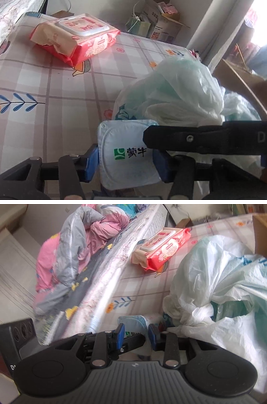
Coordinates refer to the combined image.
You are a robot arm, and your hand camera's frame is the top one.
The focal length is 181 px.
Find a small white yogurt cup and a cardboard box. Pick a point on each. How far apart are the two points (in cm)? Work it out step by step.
Small white yogurt cup: pixel (128, 154), depth ≈ 14.6 cm
Cardboard box: pixel (161, 18), depth ≈ 152.0 cm
Difference across the image ≈ 90.8 cm
Depth difference = 152.0 - 14.6 = 137.4 cm
Total distance = √(difference across the image² + depth difference²) = √(90.8² + 137.4²) = 164.7 cm
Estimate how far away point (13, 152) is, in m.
0.169
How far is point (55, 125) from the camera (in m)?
0.220
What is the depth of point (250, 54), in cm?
214.5
